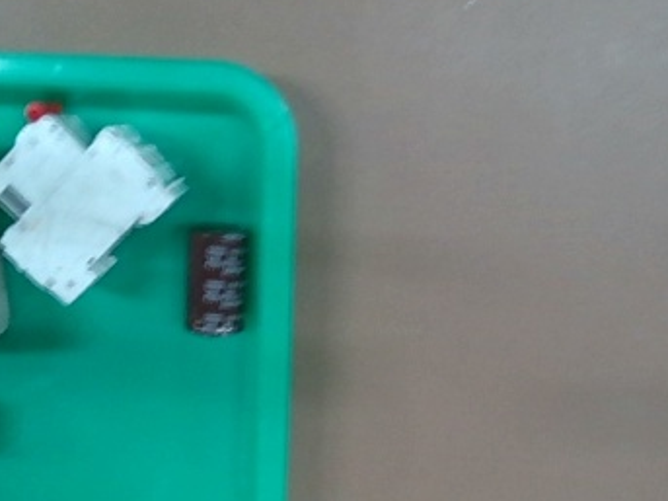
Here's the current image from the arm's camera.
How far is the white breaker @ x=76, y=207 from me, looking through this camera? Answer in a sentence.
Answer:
The white breaker @ x=76, y=207 sits about 34.1 cm away.
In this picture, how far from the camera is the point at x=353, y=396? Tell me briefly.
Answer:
40.0 cm.
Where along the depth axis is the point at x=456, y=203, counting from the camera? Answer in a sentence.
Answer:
The depth is 37.9 cm.
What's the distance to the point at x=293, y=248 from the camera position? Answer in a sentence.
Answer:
The camera is 35.5 cm from the point at x=293, y=248.
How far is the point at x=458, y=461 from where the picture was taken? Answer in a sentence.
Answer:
Its depth is about 40.9 cm.
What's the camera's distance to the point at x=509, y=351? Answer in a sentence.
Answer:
The point at x=509, y=351 sits about 39.6 cm away.
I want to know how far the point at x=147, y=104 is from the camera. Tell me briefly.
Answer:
35.8 cm.
